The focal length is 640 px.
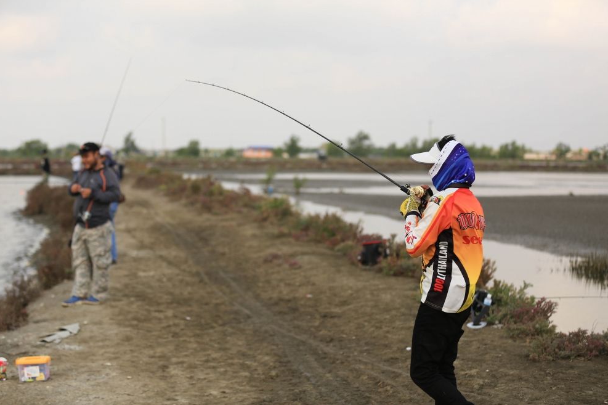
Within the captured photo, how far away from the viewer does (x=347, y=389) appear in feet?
19.8

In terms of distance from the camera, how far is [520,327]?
7023 millimetres

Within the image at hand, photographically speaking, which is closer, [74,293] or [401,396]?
[401,396]

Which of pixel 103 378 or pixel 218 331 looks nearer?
pixel 103 378

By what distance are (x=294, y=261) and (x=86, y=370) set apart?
6.40 meters

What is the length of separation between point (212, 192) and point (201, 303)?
1547cm

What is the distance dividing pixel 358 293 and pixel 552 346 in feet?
12.8

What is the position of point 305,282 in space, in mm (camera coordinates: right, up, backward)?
(32, -1389, -11148)

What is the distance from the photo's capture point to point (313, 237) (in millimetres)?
14960

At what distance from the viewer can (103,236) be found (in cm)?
891

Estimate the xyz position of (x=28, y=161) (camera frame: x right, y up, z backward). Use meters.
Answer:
(-33.83, 4.98, -78.24)

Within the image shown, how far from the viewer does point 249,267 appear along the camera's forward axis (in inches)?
509

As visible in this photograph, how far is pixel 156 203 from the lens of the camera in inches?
1055

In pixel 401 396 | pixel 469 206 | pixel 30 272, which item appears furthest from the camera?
pixel 30 272

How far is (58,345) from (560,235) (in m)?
11.9

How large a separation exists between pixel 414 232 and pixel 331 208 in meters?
20.6

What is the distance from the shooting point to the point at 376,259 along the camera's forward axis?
458 inches

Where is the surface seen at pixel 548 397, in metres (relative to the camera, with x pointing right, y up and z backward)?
(2.04, -1.63, -5.31)

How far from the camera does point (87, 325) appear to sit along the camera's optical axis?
8.21m

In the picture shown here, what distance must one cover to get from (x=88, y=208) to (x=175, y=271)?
13.0ft

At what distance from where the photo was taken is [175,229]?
18.4m

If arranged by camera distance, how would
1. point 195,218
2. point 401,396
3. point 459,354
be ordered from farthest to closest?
point 195,218, point 459,354, point 401,396

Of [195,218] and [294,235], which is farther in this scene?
[195,218]
